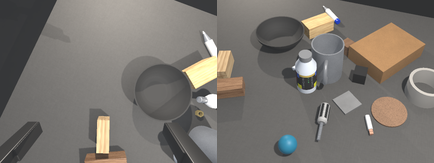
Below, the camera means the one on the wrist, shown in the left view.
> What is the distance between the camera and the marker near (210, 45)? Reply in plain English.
The depth is 11.3 inches.
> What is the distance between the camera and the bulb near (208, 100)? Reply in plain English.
The depth is 10.4 inches.
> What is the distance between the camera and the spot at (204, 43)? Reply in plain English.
The depth is 11.9 inches.
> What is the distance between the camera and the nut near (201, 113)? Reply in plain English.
The depth is 11.2 inches.
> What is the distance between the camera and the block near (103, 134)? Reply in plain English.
The depth is 9.8 inches.
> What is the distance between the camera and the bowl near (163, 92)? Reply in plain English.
The depth is 11.4 inches.
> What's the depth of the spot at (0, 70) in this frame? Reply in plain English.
I'd estimate 40.7 inches.
